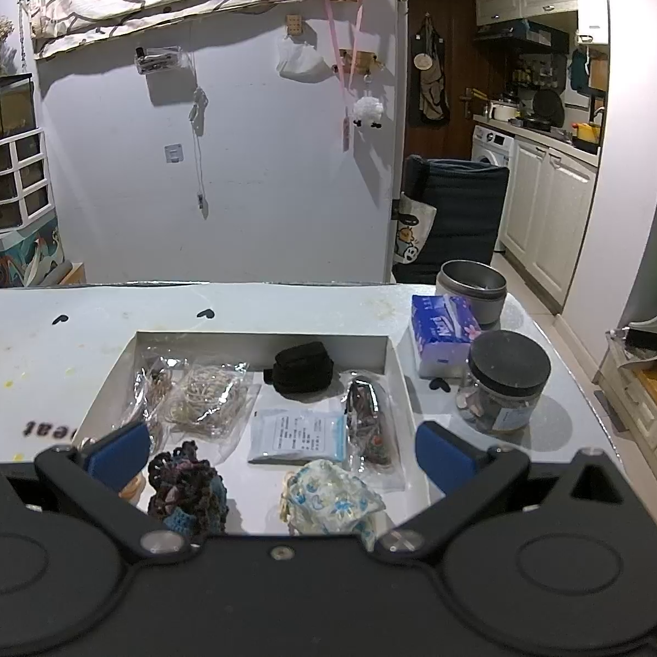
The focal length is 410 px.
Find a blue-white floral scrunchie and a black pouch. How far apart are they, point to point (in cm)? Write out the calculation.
Blue-white floral scrunchie: pixel (332, 498), depth ≈ 29.5 cm
Black pouch: pixel (302, 368), depth ≈ 45.3 cm
Gap across the image ≈ 8.7 cm
Depth gap = 45.3 − 29.5 = 15.8 cm
Distance = √(gap across the image² + depth gap²) = √(8.7² + 15.8²) = 18.0 cm
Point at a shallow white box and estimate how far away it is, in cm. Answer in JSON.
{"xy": [260, 342], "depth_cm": 49.2}
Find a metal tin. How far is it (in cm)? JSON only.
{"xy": [472, 287], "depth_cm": 54.5}
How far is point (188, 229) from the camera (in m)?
1.281
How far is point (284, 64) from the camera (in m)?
0.981
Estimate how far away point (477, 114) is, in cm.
264.3
